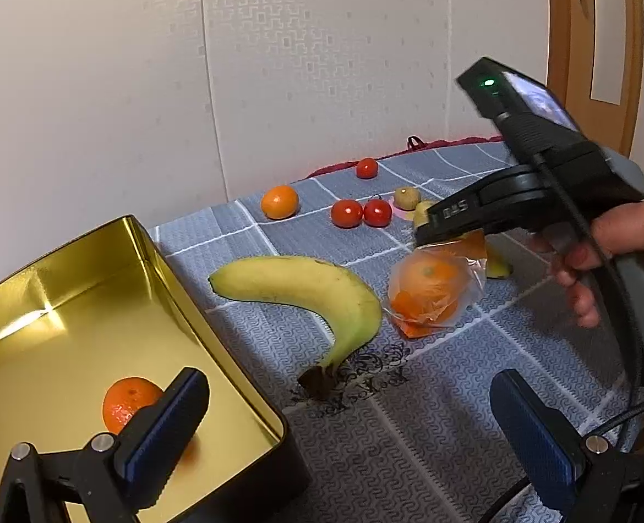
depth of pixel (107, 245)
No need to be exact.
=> 11 in
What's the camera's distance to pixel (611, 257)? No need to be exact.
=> 5 in
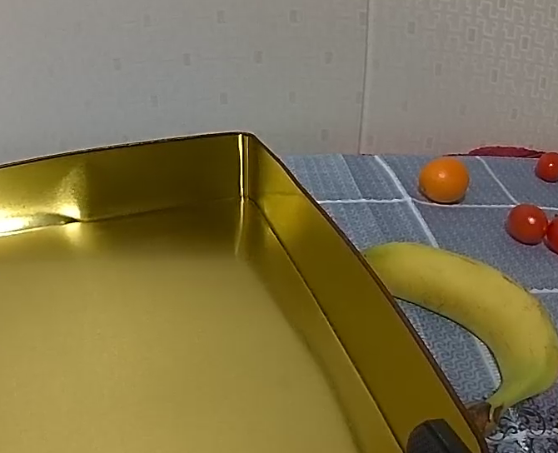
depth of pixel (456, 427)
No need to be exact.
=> 6 in
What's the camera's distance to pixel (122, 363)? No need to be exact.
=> 9 in
